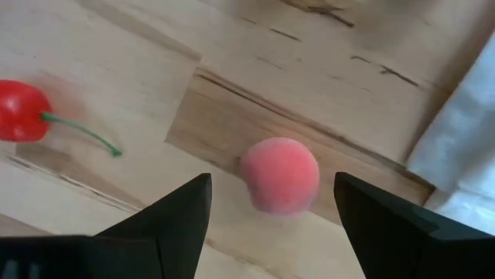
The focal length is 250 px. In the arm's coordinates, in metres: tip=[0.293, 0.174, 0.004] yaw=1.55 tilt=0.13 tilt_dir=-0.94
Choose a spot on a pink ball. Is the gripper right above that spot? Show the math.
Pink ball: pixel (279, 174)
Where the gripper would land: (276, 173)
Error right in the image ≈ 0.001 m
Error up in the image ≈ -0.001 m
Image right, in the arm's axes = (cos(yaw), sin(yaw)) = (cos(1.55), sin(1.55)) = (0.021, 1.000)
Image up, in the arm's axes = (-sin(yaw), cos(yaw)) = (-1.000, 0.021)
Move = error right × image right + error up × image up = 0.001 × (0.021, 1.000) + (-0.001) × (-1.000, 0.021) = (0.001, 0.001) m
Goal = tip + move = (0.293, 0.174) + (0.001, 0.001) = (0.294, 0.175) m
Distance to move = √(0.001² + 0.001²) = 0.001 m
Lined up (within 0.02 m)? 0.001 < 0.02, so yes
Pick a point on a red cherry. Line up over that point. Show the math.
Red cherry: pixel (18, 108)
Where the gripper would land: (276, 173)
Error right in the image ≈ -0.100 m
Error up in the image ≈ 0.033 m
Image right, in the arm's axes = (cos(yaw), sin(yaw)) = (cos(1.55), sin(1.55)) = (0.021, 1.000)
Image up, in the arm's axes = (-sin(yaw), cos(yaw)) = (-1.000, 0.021)
Move = error right × image right + error up × image up = -0.100 × (0.021, 1.000) + 0.033 × (-1.000, 0.021) = (-0.035, -0.099) m
Goal = tip + move = (0.293, 0.174) + (-0.035, -0.099) = (0.258, 0.075) m
Distance to move = √((-0.035)² + (-0.099)²) = 0.105 m
Lined up to begin with (within 0.02 m)? 0.105 ≥ 0.02, so no
